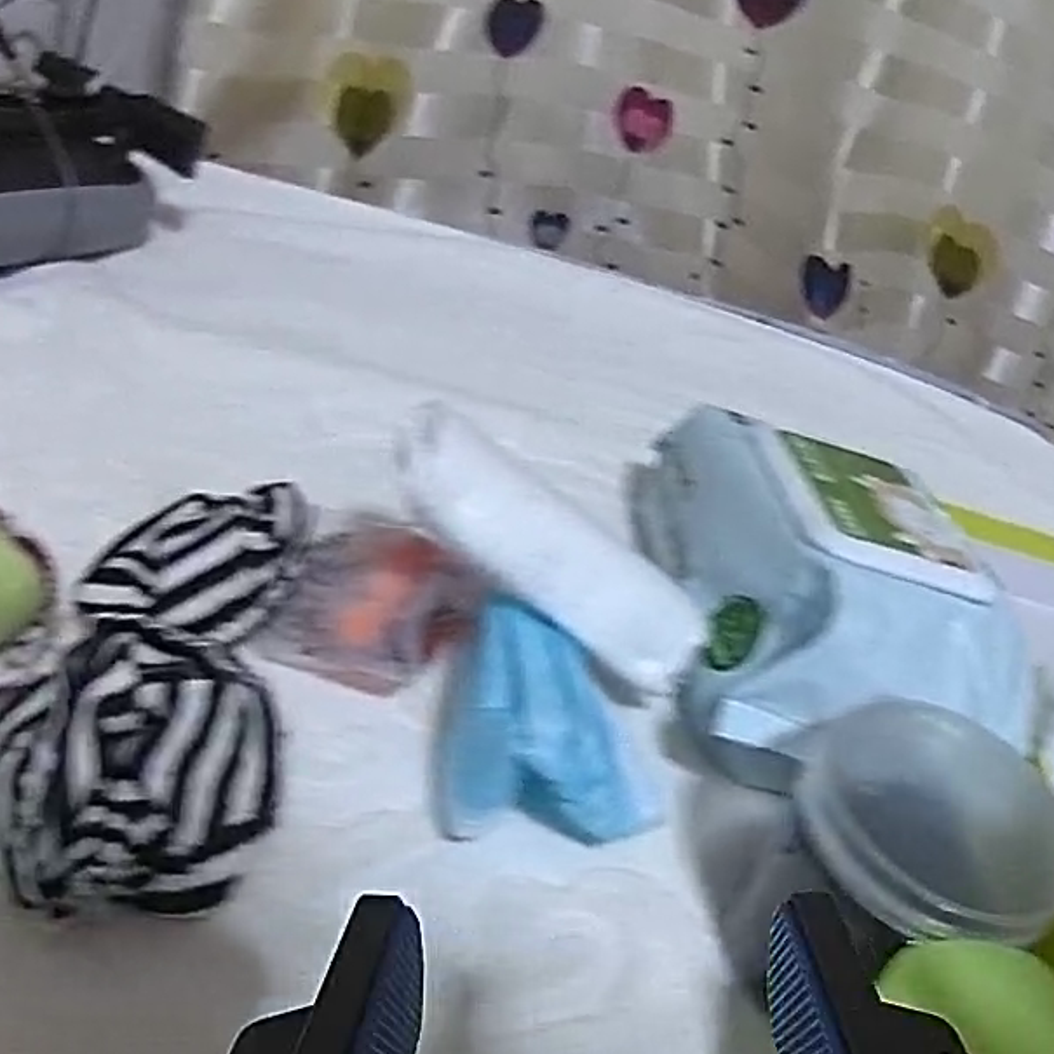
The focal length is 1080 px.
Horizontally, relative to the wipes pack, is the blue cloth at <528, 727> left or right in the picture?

left

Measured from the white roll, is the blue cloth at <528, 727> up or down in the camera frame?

down

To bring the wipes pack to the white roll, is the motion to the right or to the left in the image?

left

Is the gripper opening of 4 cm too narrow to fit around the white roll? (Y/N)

N.

